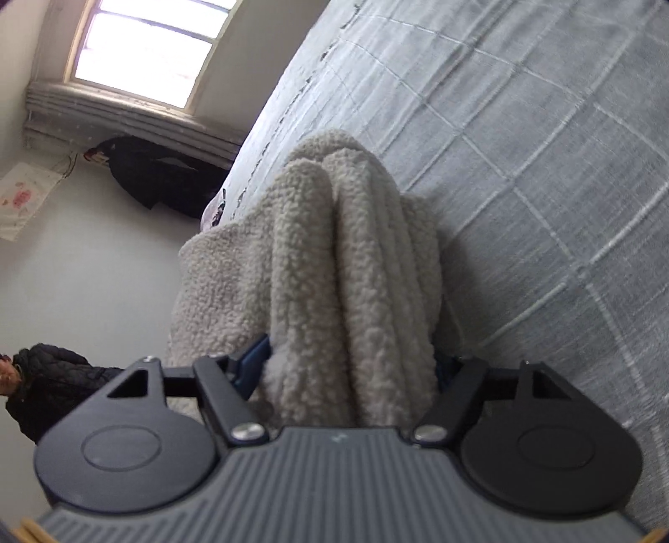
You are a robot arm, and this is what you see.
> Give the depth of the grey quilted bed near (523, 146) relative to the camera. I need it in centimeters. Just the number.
14.4
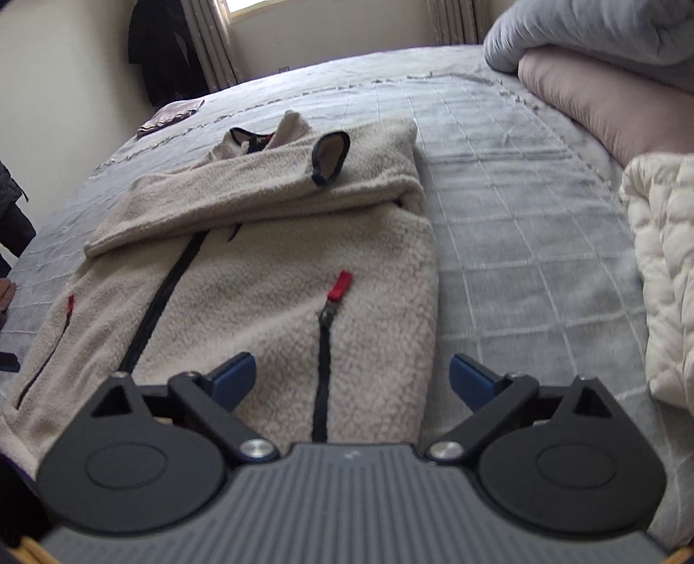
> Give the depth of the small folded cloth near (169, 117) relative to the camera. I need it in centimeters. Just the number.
108.7
